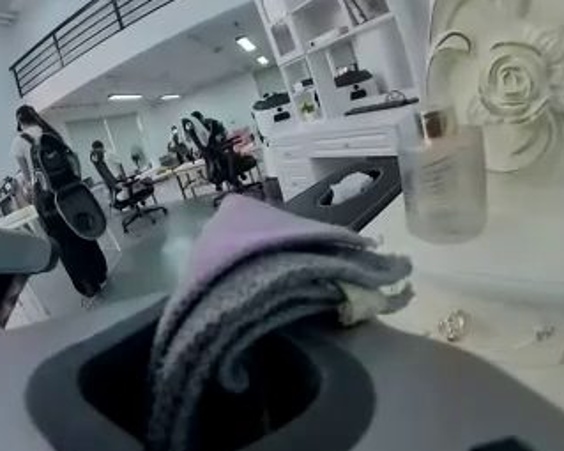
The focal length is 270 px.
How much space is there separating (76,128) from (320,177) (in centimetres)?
486.3

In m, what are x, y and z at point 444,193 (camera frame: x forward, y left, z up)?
(0.190, -0.118, 0.018)

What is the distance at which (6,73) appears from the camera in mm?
2678

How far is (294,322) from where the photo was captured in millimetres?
87

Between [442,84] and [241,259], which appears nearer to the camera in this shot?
[241,259]

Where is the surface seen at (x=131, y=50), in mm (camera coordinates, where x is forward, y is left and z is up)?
(2806, 2037, 2446)

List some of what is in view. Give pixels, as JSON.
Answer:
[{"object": "glass bottle", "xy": [446, 179]}]

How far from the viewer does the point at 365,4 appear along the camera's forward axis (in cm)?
123.9

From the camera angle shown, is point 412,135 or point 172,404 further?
point 412,135

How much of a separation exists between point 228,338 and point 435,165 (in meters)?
0.178

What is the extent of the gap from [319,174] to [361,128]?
0.483 metres

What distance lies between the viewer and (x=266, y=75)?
4.355m

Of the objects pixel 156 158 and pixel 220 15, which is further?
pixel 156 158

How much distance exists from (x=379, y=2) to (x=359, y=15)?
135 mm

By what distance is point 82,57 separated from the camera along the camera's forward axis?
280.1cm

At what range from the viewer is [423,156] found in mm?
187

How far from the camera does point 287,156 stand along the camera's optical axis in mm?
1839

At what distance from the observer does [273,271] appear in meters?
0.081
